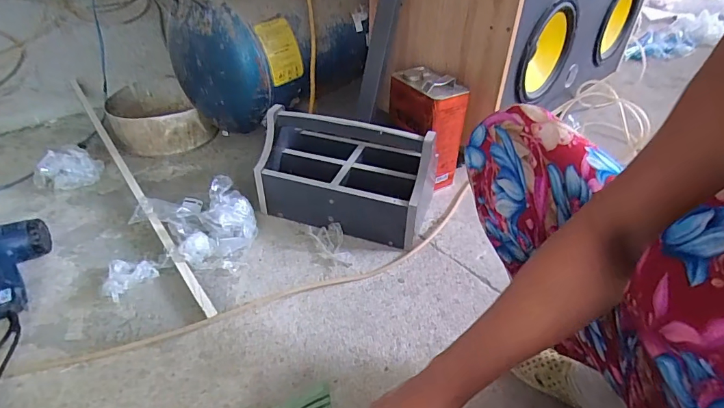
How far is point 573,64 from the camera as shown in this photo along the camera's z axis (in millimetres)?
1059

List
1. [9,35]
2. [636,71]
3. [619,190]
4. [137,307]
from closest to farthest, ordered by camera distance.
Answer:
[619,190]
[137,307]
[9,35]
[636,71]

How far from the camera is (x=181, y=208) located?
2.778ft

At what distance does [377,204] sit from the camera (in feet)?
2.646

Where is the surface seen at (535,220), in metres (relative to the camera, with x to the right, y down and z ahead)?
(0.183, 0.018, 0.443)

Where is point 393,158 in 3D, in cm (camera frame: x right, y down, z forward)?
(6.8, -9.8, 90.6)

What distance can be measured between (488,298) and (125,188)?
0.798 metres

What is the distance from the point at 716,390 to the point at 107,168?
3.726 ft

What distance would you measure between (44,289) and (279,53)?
1.999 ft

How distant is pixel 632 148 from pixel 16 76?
1.639 metres

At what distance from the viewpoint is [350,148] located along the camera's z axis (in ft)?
3.069

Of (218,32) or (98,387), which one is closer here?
(98,387)

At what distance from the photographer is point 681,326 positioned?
0.228m

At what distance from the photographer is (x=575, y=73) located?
1.092 meters

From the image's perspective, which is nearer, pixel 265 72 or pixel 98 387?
pixel 98 387

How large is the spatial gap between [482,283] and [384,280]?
0.178 m

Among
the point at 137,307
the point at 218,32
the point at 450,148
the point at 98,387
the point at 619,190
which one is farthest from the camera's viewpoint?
the point at 450,148

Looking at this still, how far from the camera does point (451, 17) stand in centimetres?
86.5

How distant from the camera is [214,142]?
3.646 feet

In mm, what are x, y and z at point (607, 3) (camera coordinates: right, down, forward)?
(587, -481, 1009)

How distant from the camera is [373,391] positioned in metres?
0.619

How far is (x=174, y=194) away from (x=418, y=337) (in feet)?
2.058
